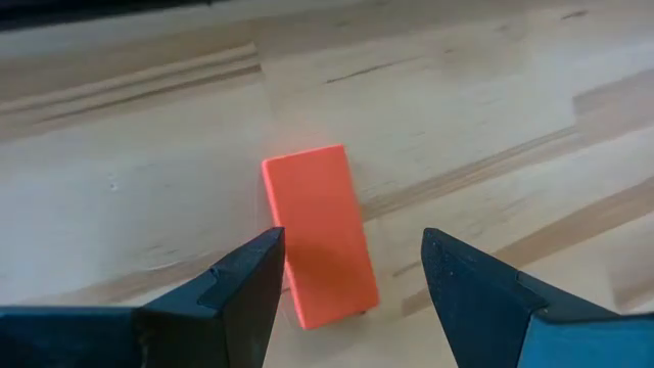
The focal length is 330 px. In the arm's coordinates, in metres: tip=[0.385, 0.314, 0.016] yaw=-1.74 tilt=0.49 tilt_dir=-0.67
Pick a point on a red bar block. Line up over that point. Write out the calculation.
Red bar block: at (319, 234)
Where the gripper would land: (349, 241)
Gap right in the image ≈ -0.011 m
Gap up in the image ≈ 0.002 m
Image right, in the arm's axes = (cos(yaw), sin(yaw)) = (cos(-1.74), sin(-1.74)) = (-0.168, -0.986)
Image up, in the arm's axes = (-sin(yaw), cos(yaw)) = (0.986, -0.168)
Move = gap right × image right + gap up × image up = -0.011 × (-0.168, -0.986) + 0.002 × (0.986, -0.168) = (0.004, 0.011) m
Goal = tip + move = (0.385, 0.314) + (0.004, 0.011) = (0.389, 0.325) m
Distance to move = √(0.004² + 0.011²) = 0.012 m
Lined up already (within 0.02 m)? 0.012 < 0.02, so yes
